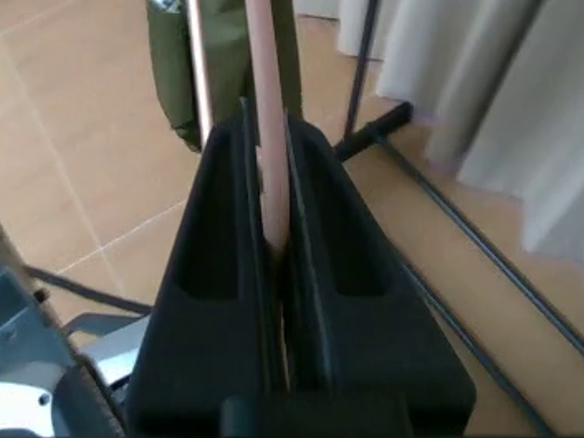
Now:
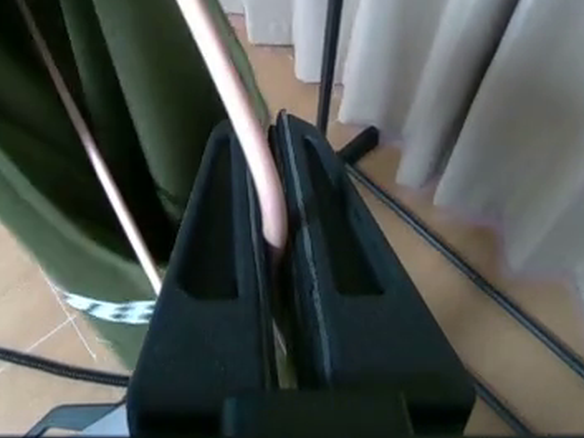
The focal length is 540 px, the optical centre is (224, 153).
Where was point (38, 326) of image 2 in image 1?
[70, 254]
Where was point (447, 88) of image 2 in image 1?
[482, 65]
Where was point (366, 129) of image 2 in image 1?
[400, 105]
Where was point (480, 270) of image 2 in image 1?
[495, 248]
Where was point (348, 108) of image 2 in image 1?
[385, 82]
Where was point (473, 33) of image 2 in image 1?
[512, 10]
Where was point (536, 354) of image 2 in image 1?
[541, 332]
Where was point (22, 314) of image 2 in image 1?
[56, 242]
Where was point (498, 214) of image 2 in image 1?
[520, 197]
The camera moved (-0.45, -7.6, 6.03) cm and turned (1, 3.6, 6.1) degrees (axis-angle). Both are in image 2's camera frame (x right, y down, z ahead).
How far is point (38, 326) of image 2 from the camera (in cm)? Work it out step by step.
In image 1: (70, 254)
Lens distortion: small
With the camera's turn undone = (70, 254) rotated by (-1, -3.6, -6.1) degrees = (45, 284)
Disparity in y = 284 - 326 = -42 px
Pixels from centre = 284 - 153 = 131 px
Depth = (focal length * move down - pixels from centre * move ahead) / disparity = (540 * (-7.6) - 131 * 6.03) / (-42) = (-4104 - 789.93) / (-42) = -4893.93 / (-42) = 116.5 cm
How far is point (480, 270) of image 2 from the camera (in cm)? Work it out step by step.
In image 1: (495, 248)
Lens distortion: small
With the camera's turn undone = (495, 248) rotated by (-1, -3.6, -6.1) degrees = (463, 228)
Disparity in y = 228 - 270 = -42 px
Pixels from centre = 228 - 153 = 75 px
Depth = (focal length * move down - pixels from centre * move ahead) / disparity = (540 * (-7.6) - 75 * 6.03) / (-42) = (-4104 - 452.25) / (-42) = -4556.25 / (-42) = 108.5 cm
